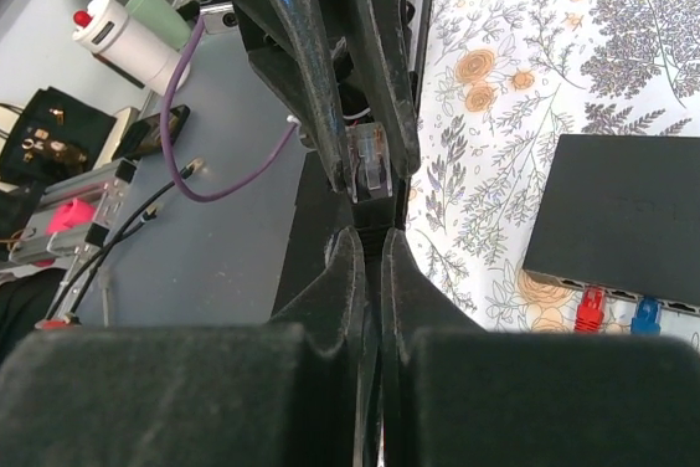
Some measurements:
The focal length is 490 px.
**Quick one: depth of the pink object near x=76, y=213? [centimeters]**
77.0

